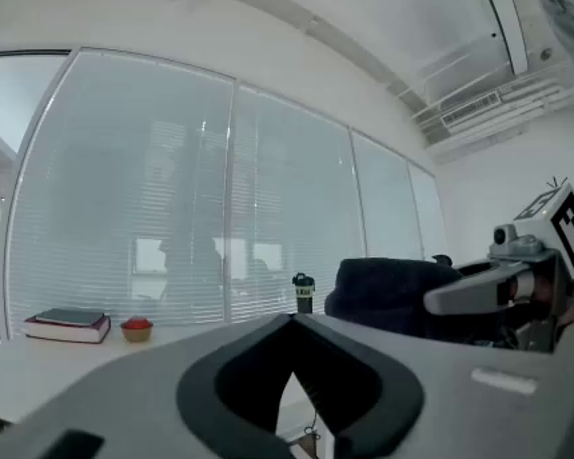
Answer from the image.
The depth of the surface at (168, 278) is 847 millimeters.
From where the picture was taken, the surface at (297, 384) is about 398 millimeters away.
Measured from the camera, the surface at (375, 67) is 2135 millimeters away.
